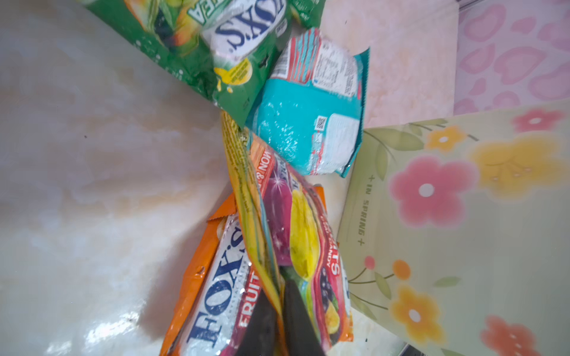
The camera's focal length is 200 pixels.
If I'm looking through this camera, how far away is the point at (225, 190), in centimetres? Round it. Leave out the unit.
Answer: 17
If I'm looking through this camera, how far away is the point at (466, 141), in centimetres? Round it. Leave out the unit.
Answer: 17
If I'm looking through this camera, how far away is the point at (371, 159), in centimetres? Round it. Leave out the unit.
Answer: 24
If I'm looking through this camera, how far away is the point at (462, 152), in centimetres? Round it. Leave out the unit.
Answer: 17
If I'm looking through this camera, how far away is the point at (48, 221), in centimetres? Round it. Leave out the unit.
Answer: 11
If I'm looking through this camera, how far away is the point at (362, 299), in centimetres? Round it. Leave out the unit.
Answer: 21
